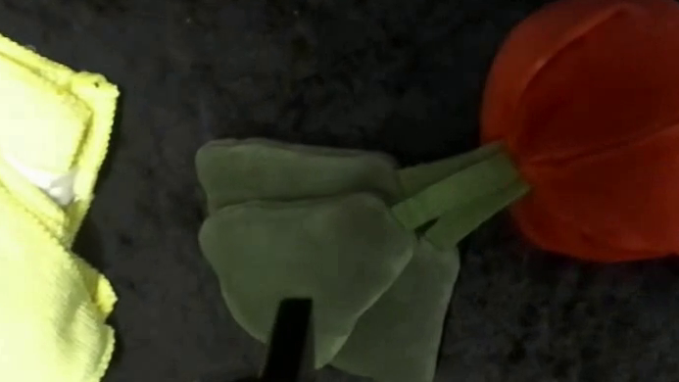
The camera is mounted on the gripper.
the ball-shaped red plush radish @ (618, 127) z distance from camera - 183 mm
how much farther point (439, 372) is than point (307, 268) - 43 mm
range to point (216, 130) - 273 mm
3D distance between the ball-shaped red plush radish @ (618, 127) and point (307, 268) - 108 mm
